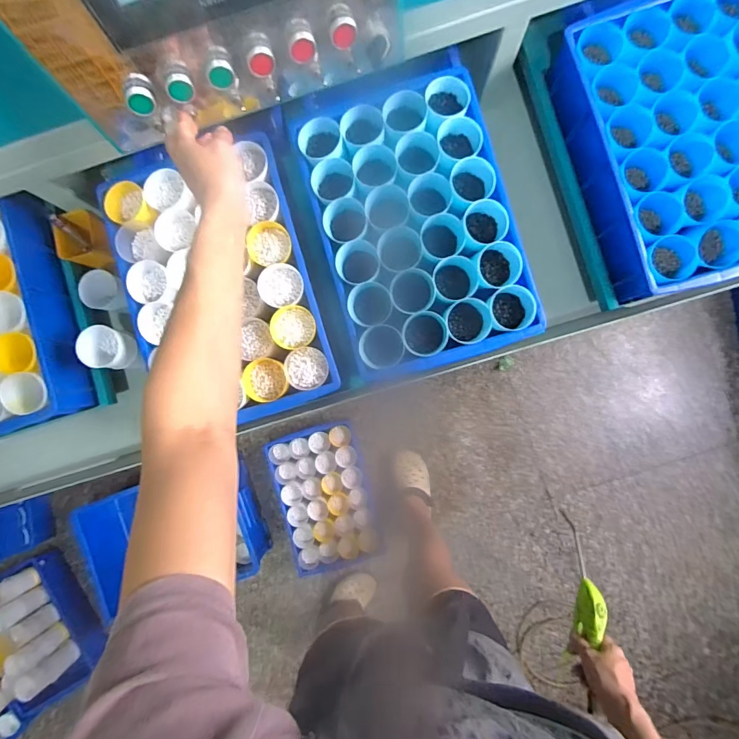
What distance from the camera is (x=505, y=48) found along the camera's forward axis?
61.4 centimetres

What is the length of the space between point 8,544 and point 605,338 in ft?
6.019

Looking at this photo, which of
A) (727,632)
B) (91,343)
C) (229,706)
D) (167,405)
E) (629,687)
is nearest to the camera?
(229,706)

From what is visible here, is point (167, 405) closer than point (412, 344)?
Yes

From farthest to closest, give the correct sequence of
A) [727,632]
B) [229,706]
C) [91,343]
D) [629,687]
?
1. [727,632]
2. [91,343]
3. [629,687]
4. [229,706]

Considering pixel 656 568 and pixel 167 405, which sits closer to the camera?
pixel 167 405

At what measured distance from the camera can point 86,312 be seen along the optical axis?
69.2 centimetres

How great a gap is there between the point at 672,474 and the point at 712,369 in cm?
33.1

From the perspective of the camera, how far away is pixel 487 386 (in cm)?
127.1

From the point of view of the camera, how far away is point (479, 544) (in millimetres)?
1247

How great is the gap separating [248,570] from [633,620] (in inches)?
43.94

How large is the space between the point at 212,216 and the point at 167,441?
214 mm

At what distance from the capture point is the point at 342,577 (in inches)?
51.89

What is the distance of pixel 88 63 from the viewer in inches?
15.26

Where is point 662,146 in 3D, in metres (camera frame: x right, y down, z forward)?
(0.408, -0.310, 0.579)

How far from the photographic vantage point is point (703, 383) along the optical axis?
48.91 inches

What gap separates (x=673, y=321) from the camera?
4.028 ft

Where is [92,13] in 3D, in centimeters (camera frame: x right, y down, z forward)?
(-23.7, -30.4, 35.6)

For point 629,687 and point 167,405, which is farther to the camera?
point 629,687

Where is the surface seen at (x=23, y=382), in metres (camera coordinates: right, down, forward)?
(-0.520, 0.019, 0.625)

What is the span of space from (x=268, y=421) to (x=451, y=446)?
2.603 ft

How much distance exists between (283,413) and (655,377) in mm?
1177

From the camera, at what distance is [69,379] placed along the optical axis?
64.6cm
